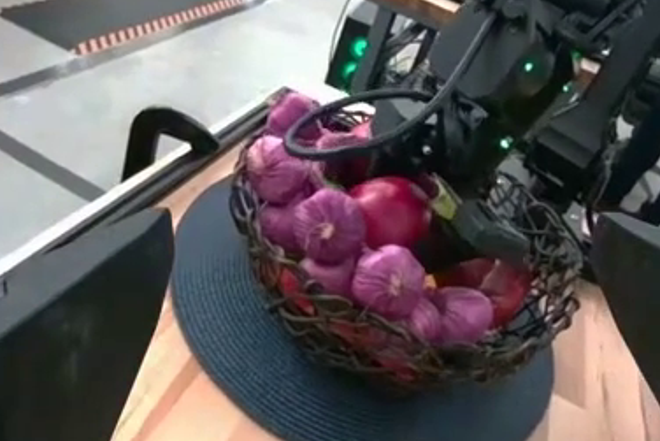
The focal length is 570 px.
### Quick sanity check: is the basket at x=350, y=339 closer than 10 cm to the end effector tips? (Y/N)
N

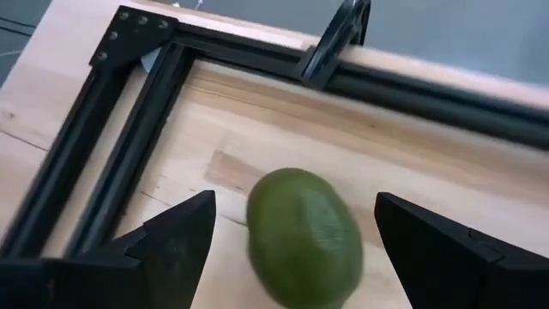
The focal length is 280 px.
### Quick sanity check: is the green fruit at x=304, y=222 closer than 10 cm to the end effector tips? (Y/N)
Y

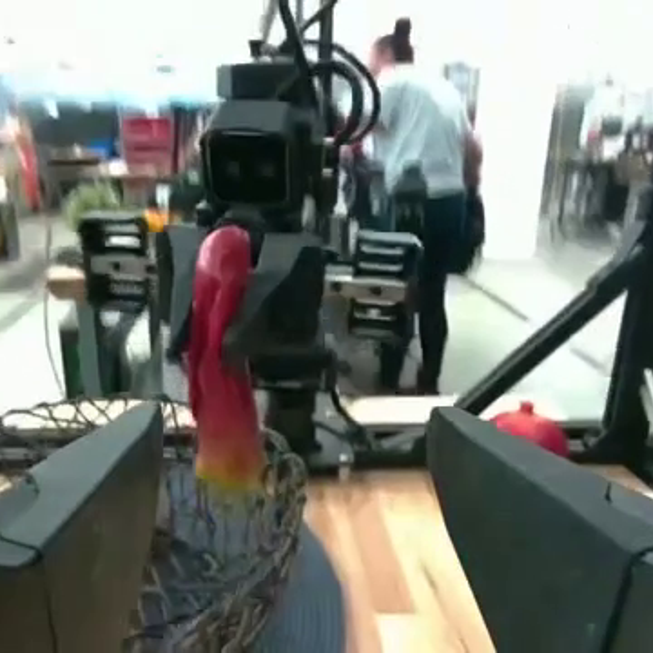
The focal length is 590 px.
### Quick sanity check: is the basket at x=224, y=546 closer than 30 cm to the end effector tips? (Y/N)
N

